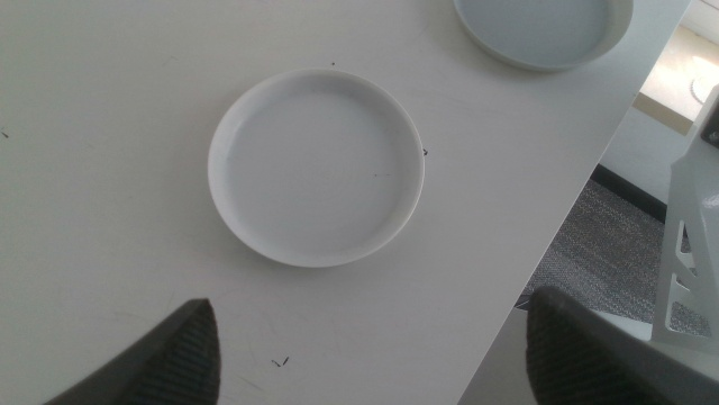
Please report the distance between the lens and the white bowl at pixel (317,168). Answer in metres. 0.430 metres.
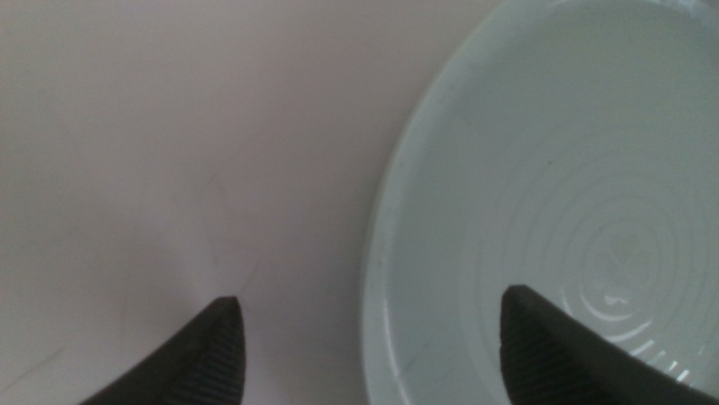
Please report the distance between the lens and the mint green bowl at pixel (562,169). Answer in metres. 0.159 metres.
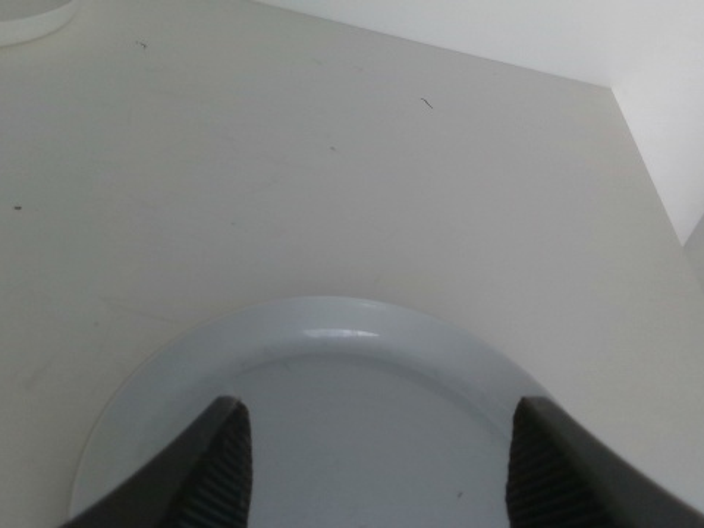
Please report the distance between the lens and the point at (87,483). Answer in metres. 0.216 metres.
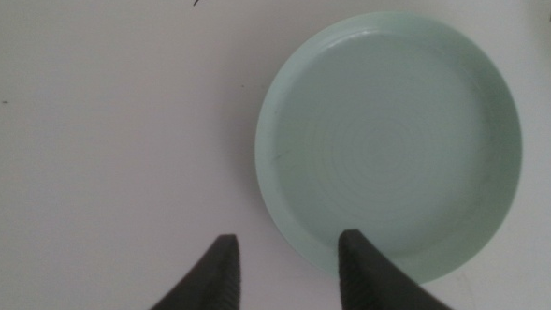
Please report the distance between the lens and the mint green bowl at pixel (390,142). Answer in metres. 0.305 metres.
